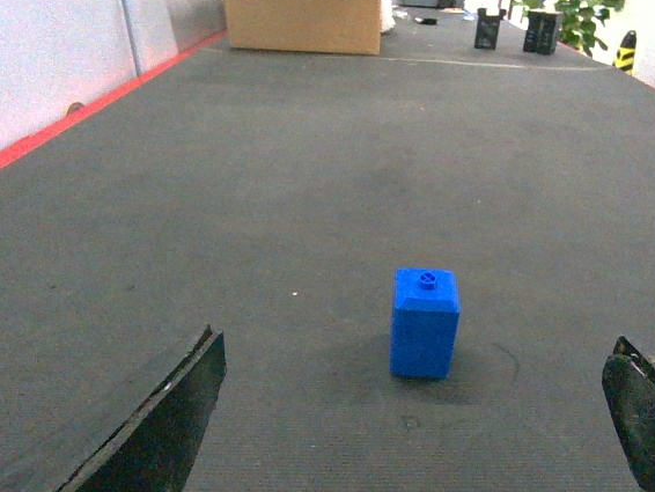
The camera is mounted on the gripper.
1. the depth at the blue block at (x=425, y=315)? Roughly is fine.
32 centimetres
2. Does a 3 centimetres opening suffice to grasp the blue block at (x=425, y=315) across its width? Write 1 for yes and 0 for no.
0
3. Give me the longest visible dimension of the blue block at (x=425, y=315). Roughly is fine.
8 centimetres
